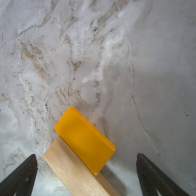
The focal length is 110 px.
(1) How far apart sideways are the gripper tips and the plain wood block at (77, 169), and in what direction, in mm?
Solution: 10 mm to the left.
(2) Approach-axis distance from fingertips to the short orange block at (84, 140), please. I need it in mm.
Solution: 14 mm.
